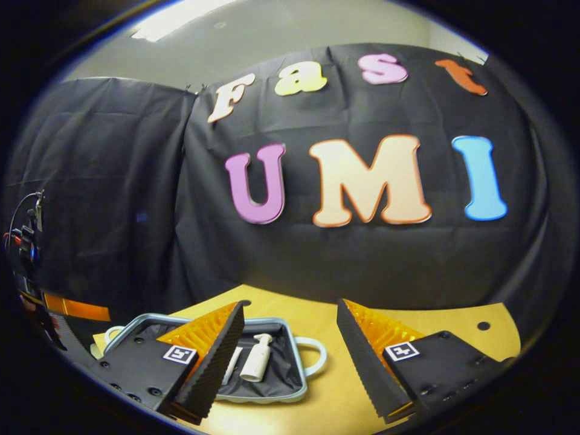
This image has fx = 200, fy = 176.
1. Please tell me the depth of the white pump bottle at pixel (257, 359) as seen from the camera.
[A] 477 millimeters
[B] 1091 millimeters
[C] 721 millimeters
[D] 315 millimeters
D
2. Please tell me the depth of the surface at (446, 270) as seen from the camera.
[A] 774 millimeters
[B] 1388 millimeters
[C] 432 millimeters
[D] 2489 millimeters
C
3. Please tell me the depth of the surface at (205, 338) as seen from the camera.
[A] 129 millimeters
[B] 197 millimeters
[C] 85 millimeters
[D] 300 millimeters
C
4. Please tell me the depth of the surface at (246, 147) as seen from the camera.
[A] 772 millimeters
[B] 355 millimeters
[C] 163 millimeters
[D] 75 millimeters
A
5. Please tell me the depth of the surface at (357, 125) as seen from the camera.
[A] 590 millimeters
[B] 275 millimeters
A
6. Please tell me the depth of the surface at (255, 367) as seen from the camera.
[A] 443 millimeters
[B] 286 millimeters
B
